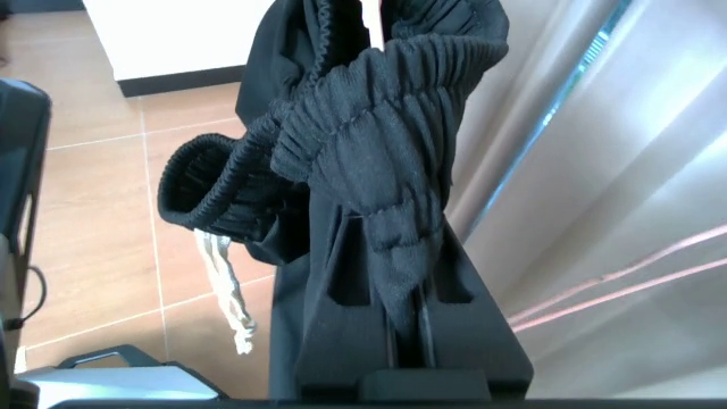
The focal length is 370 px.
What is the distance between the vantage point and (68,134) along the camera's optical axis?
1499 millimetres

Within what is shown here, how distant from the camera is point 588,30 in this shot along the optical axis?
512 millimetres

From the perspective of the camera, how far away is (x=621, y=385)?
565mm

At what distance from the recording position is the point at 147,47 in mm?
1634

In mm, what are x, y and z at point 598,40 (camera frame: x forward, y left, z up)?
(509, -334, 235)

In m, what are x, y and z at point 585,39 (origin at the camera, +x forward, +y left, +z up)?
(0.523, -0.325, 0.243)

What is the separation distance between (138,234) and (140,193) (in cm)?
18.7

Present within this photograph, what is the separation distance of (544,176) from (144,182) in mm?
1408

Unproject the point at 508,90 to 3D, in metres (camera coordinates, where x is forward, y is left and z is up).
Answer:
(0.690, -0.278, 0.220)

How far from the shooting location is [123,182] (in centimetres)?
140.0

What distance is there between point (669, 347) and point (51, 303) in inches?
59.07

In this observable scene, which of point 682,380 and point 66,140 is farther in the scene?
point 66,140

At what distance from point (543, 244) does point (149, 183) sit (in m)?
1.390

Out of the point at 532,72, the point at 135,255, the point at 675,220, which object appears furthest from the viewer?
the point at 135,255

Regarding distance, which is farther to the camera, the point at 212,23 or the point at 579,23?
the point at 212,23

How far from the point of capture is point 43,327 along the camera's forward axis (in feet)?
3.446

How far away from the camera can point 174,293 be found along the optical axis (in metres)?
1.177

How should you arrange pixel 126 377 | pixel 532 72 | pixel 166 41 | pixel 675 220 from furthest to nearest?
pixel 166 41 > pixel 126 377 > pixel 532 72 > pixel 675 220

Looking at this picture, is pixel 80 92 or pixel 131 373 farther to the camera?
pixel 80 92

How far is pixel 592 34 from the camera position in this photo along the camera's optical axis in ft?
1.688

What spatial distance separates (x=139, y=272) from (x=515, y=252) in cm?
115.4

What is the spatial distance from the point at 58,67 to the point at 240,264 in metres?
1.440

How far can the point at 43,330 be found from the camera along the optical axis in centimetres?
104.8
